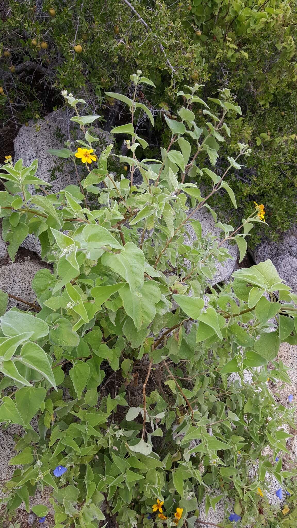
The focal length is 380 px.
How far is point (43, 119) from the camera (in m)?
1.28
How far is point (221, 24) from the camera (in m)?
1.30
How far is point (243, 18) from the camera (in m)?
1.27
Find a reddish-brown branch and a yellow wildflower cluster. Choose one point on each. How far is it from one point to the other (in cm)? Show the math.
Reddish-brown branch: at (145, 397), depth ≈ 81.0 cm
Yellow wildflower cluster: at (163, 515), depth ≈ 88.9 cm
Difference in the image plane ≈ 31.1 cm
Depth difference = 88.9 - 81.0 = 7.9 cm
Total distance = √(difference in the image plane² + depth difference²) = √(31.1² + 7.9²) = 32.1 cm
